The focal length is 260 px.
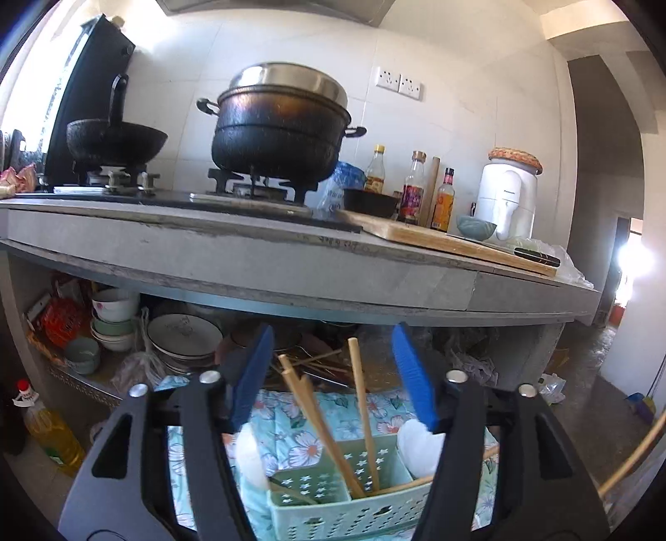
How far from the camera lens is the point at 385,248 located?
27.1 centimetres

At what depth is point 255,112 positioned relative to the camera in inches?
14.18

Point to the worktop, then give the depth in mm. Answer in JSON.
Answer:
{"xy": [291, 266], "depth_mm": 258}

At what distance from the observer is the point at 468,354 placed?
654 mm

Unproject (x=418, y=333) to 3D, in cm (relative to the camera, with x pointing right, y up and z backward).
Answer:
(20.5, -16.7, -58.4)

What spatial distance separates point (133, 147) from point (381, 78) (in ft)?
2.640

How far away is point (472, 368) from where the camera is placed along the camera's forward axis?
0.597 meters

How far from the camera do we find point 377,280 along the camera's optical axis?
278 mm

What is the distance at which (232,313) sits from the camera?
0.656 m

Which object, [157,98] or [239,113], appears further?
[157,98]

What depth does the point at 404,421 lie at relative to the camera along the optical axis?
360 mm

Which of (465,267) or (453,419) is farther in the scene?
(465,267)

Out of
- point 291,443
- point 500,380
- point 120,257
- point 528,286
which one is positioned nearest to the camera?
point 120,257

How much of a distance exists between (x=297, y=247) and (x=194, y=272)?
0.374ft

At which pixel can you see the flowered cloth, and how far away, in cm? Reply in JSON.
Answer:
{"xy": [291, 420], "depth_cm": 33.2}

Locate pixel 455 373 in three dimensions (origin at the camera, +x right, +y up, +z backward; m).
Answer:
(0.044, -0.039, -0.079)

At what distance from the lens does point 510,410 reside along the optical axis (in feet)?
0.202

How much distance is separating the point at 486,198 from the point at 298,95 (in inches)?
27.30

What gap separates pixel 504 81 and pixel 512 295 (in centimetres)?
116.7
